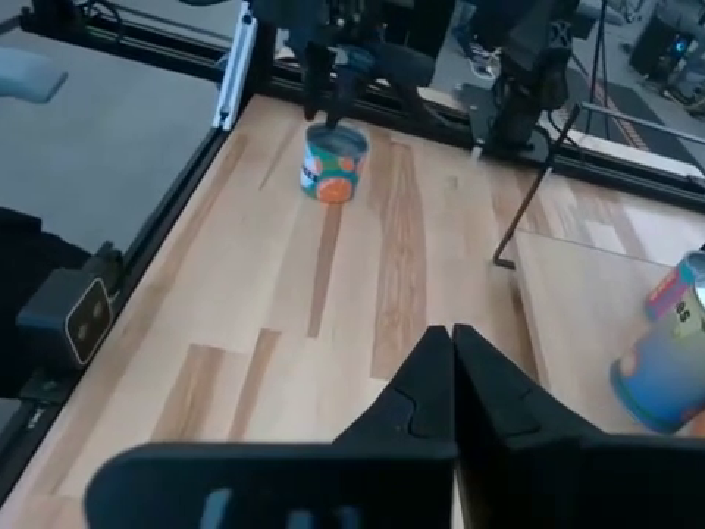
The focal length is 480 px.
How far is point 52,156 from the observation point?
174.3 cm

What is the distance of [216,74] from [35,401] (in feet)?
1.565

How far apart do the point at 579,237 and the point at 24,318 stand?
548mm

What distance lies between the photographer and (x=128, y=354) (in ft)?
1.090

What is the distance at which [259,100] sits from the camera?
0.637 m

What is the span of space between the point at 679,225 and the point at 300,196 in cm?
54.3

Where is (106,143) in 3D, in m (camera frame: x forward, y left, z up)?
(1.861, 0.909, 0.451)

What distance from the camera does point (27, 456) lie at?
0.273 m

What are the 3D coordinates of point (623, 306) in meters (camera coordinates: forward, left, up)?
(0.416, -0.249, -0.038)

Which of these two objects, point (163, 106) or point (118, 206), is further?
point (163, 106)

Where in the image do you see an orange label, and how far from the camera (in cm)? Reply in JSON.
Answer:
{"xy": [335, 162], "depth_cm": 47.5}

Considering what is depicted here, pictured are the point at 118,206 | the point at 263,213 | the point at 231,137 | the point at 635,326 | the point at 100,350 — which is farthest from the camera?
the point at 118,206

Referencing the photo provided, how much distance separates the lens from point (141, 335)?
1.135 feet

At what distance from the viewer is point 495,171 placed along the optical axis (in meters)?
0.637

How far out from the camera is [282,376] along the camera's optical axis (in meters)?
0.344

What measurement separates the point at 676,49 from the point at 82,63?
4.988 metres

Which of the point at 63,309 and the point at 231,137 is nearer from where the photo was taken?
the point at 63,309

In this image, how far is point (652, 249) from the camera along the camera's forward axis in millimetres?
584
